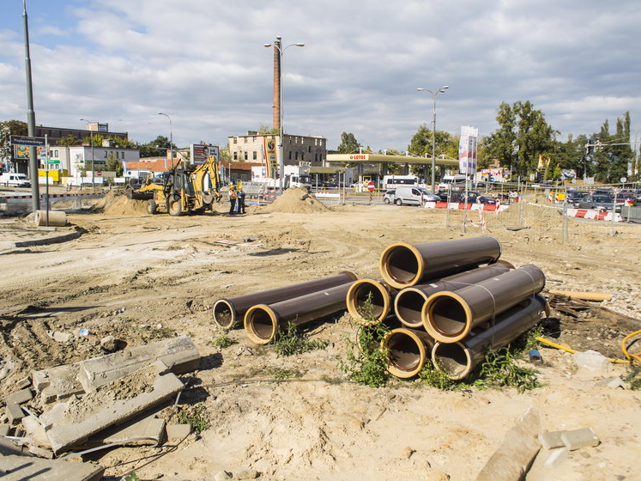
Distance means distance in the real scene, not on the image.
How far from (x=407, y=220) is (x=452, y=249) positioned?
19.6 metres

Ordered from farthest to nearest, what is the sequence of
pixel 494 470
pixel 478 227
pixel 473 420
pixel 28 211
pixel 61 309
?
pixel 28 211
pixel 478 227
pixel 61 309
pixel 473 420
pixel 494 470

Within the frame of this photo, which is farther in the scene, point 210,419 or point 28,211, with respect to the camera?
point 28,211

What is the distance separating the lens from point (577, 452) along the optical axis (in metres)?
4.05

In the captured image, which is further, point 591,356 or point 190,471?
point 591,356

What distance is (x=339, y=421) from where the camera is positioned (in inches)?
202

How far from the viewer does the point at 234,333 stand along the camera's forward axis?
7653mm

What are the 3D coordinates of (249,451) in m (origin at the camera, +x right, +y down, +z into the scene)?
(-0.69, 2.06, 4.68)

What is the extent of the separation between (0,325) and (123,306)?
217 cm

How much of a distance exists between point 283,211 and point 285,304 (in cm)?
2310

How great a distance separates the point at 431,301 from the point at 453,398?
3.72 feet

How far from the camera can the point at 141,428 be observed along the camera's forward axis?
4.90 meters

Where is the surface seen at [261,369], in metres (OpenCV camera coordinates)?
(-0.79, 1.73, 6.41)

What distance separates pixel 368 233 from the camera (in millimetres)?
20545

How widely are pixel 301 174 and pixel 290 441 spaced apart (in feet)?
175

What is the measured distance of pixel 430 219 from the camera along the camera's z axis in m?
26.7

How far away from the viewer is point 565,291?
9.51 m

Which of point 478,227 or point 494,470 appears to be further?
point 478,227

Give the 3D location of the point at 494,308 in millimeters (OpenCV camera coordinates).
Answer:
(2164, 848, 5897)

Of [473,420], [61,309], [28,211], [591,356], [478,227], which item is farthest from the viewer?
[28,211]

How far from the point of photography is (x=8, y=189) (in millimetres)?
56704

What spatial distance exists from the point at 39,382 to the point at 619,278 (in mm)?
12316

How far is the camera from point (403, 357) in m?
6.32
